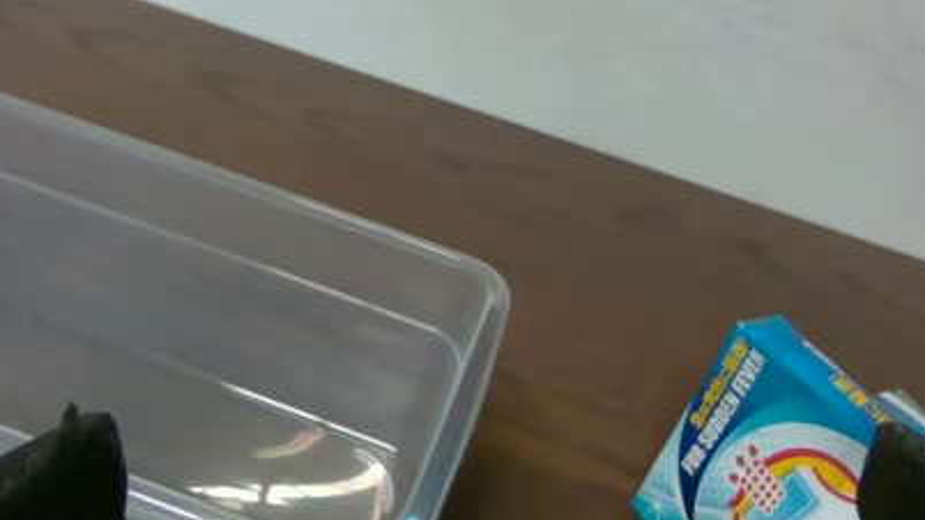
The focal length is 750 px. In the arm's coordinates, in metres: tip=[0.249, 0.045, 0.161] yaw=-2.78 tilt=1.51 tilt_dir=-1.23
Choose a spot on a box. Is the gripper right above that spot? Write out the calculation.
Box: at (19, 265)
Where the gripper would land: below the image
Error right in the image ≈ -0.171 m
Error up in the image ≈ 0.187 m
Image right, in the arm's axes = (cos(yaw), sin(yaw)) = (cos(-2.78), sin(-2.78)) = (-0.935, -0.354)
Image up, in the arm's axes = (-sin(yaw), cos(yaw)) = (0.354, -0.935)
Move = error right × image right + error up × image up = -0.171 × (-0.935, -0.354) + 0.187 × (0.354, -0.935) = (0.226, -0.114) m
New position = tip + move = (0.249, 0.045) + (0.226, -0.114) = (0.475, -0.069) m
Length of the move = √(0.226² + (-0.114)²) = 0.253 m
Lined up (within 0.02 m)? 0.253 ≥ 0.02, so no
